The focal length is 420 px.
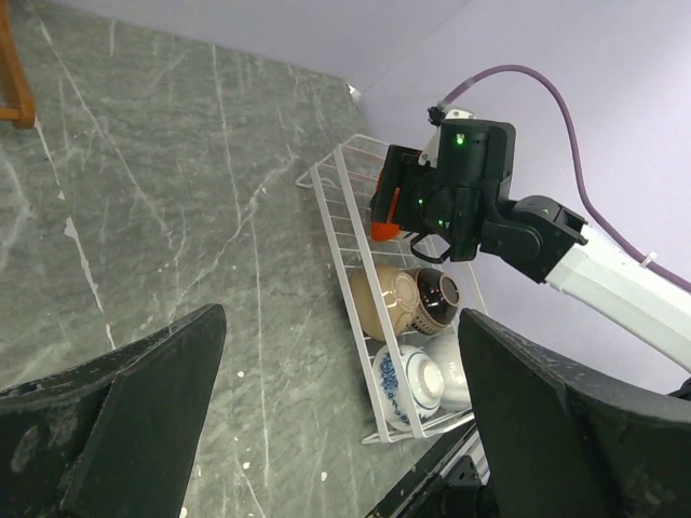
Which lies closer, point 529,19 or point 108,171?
point 108,171

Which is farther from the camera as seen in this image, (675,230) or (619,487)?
(675,230)

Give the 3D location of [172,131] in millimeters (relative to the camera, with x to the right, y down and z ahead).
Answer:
(-220, -167, 536)

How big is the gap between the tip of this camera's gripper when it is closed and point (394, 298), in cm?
41.3

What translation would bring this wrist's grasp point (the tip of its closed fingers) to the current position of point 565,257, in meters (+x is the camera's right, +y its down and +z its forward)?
(0.199, -0.023, 0.231)

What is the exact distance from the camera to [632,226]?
2.176 feet

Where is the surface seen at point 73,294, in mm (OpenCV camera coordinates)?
(-251, 30, 388)

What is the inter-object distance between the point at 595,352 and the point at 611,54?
48.1 centimetres

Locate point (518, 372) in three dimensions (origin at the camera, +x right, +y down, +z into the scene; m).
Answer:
(0.040, 0.025, 0.096)

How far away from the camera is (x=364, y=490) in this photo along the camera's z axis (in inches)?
21.00

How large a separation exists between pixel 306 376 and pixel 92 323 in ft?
0.830

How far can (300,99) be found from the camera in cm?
75.6

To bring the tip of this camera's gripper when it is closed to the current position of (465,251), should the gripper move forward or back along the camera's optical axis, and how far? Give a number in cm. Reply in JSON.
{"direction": "forward", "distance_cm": 28.5}

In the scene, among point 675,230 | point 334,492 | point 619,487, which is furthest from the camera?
point 675,230

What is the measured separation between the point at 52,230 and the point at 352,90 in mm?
694

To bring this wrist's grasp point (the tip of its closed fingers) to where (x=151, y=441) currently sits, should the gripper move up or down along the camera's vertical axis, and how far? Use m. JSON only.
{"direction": "down", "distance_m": 0.021}

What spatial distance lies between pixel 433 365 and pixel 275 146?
0.405 metres

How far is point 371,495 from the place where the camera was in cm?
53.8

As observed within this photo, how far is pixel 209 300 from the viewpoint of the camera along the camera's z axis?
0.484 meters

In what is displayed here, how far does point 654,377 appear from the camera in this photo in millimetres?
666

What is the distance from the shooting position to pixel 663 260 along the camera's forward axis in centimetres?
64.5

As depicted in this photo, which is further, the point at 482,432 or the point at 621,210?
the point at 621,210

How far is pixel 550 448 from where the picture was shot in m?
0.082

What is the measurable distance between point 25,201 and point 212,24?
15.21 inches

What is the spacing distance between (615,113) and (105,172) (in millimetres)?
725

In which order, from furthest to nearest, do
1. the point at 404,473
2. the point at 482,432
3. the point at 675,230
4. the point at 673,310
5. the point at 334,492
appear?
the point at 675,230 → the point at 404,473 → the point at 334,492 → the point at 673,310 → the point at 482,432

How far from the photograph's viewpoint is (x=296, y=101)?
2.450 ft
